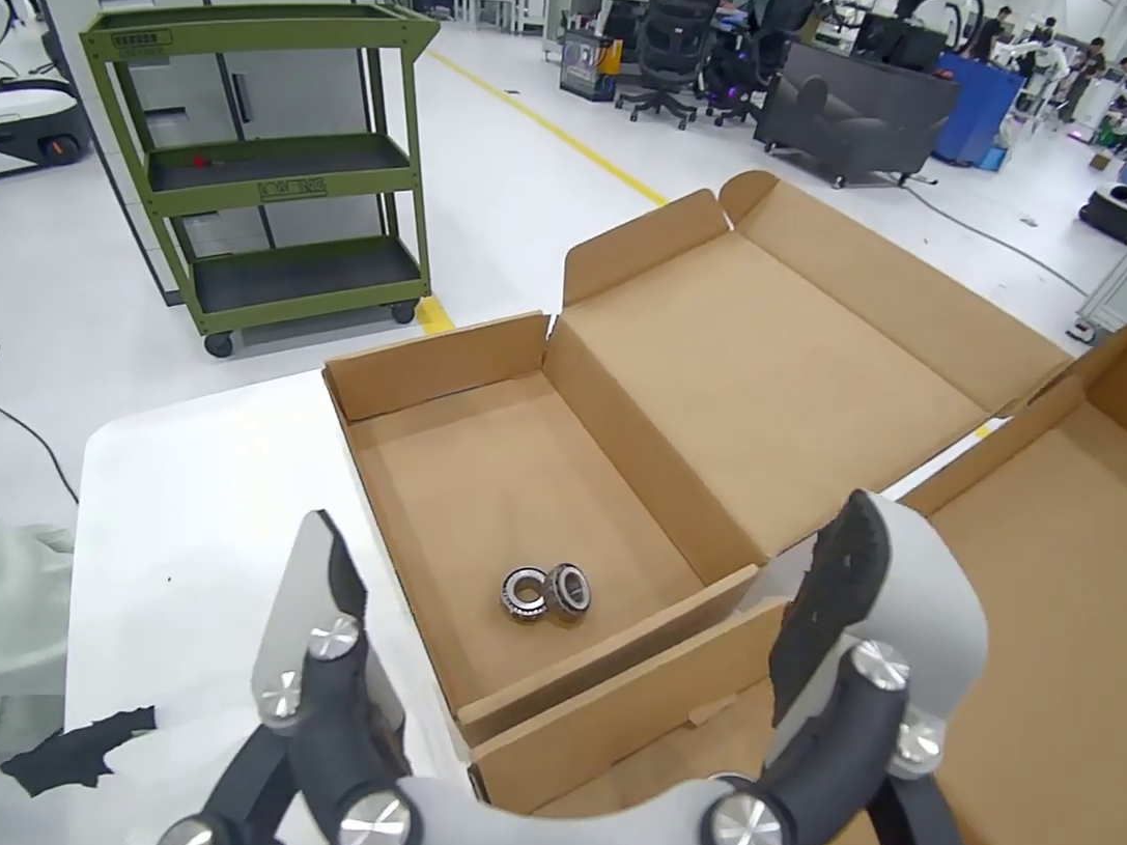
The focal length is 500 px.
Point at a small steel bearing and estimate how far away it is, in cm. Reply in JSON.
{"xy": [529, 579], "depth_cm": 36.3}
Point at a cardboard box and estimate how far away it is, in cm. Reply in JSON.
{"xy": [745, 358], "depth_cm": 41.1}
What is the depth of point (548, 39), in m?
3.688
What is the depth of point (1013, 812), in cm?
22.3
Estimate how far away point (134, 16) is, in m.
0.928
